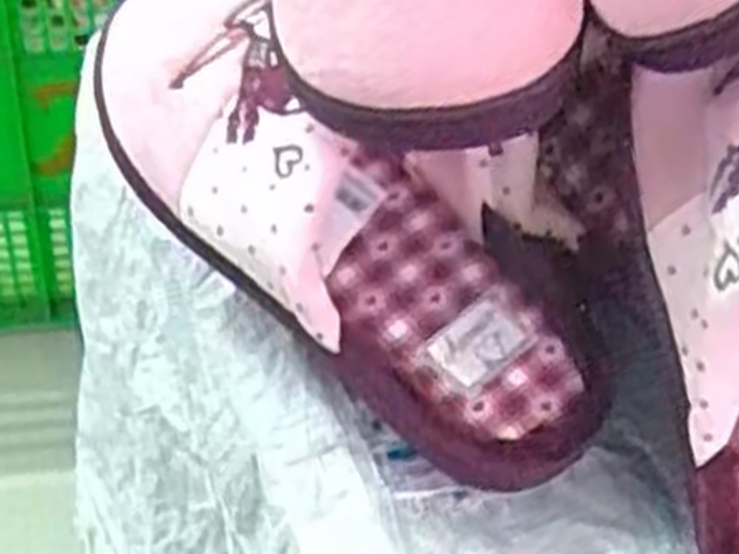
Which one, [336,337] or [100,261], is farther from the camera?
[100,261]

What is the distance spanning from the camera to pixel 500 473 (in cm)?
42.2

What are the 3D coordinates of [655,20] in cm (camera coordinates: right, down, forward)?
(8.0, -7.2, 36.6)

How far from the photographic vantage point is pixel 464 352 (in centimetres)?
43.3

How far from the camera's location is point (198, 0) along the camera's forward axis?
0.479m

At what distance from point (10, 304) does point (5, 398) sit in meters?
0.095

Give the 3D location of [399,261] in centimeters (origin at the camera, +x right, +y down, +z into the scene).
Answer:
(1.0, -0.5, 45.1)

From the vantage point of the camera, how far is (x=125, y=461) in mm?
571

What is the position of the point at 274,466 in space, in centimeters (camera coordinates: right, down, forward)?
(-3.4, 6.8, 44.9)

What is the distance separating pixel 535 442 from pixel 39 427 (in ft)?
2.488

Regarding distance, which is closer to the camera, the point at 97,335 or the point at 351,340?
the point at 351,340

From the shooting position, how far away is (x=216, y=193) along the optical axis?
44.4 cm

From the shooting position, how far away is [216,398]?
0.482 meters

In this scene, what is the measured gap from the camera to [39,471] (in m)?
1.072

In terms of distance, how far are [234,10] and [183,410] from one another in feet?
0.533

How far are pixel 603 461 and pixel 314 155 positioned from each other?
5.94 inches

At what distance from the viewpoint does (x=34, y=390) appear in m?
1.104

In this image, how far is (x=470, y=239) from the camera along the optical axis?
1.522 feet

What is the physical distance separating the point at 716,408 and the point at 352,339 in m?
0.123

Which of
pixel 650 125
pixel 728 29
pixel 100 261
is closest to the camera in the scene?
pixel 728 29

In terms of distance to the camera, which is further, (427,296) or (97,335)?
(97,335)

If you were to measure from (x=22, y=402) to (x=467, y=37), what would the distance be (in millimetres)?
814

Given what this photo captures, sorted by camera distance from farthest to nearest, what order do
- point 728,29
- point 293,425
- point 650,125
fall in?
1. point 293,425
2. point 650,125
3. point 728,29
